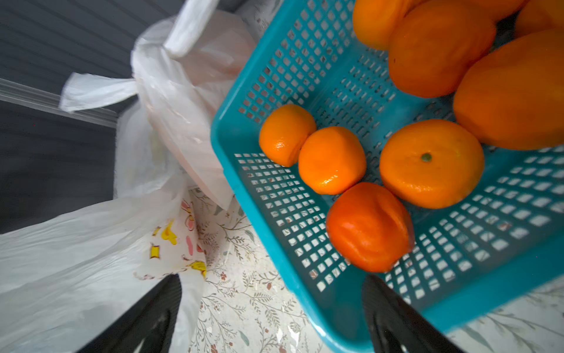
1. Looking at this frame, should the TCP go left to align with the teal basket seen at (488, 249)? Return a boolean.
false
2. How should I move, left or right, to get my gripper in line with the plastic bag seen at (77, 262)? Answer in a sentence.
The plastic bag seen at (77, 262) is positioned to the gripper's left.
3. how far forward along the approach axis is the plastic bag seen at (77, 262) relative to the finger tips
Answer in a sentence.
In the pointing direction, the distance still to close between the jaws and the plastic bag seen at (77, 262) is 0.09 meters.
